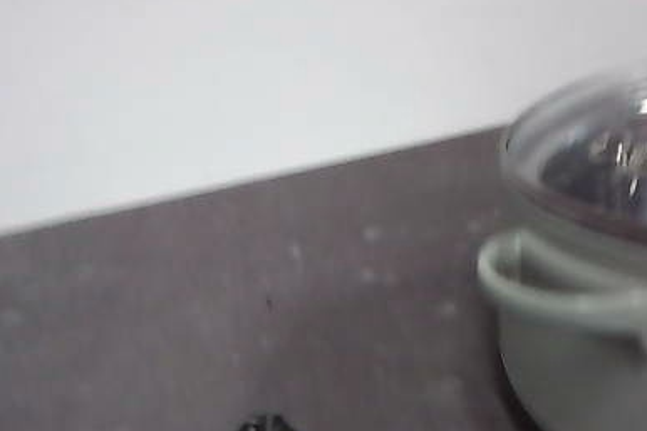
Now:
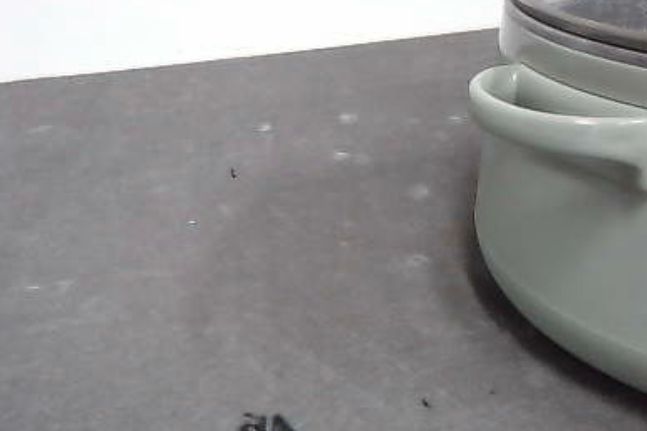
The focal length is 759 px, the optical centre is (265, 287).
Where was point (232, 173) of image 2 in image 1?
[268, 303]
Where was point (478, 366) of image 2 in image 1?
out of view
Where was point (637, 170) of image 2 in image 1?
[637, 336]
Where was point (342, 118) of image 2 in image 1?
[367, 235]
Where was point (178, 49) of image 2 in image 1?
[207, 175]
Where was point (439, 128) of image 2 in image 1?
[460, 239]
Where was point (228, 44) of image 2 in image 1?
[253, 165]
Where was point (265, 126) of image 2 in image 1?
[295, 250]
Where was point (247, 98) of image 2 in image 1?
[275, 219]
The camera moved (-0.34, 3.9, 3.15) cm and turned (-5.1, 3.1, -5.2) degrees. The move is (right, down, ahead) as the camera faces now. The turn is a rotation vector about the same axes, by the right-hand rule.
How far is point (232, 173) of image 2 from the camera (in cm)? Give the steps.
Same point in image 1: (268, 303)
Lens distortion: small
With the camera's turn undone = (268, 303) rotated by (5.1, -3.1, 5.2) degrees = (228, 234)
Parallax in y = 234 − 173 = 61 px
Pixels from centre = 234 − 287 = -53 px
Depth = (focal length × move down − pixels from centre × move ahead) / parallax = (759 × 3.9 − (-53) × 3.15) / 61 = (2960.1 − (-166.95)) / 61 = 3127.05 / 61 = 51.3 cm
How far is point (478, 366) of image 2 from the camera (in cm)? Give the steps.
Same point in image 1: out of view, so can't triangulate
Depth ≈ 32.2 cm
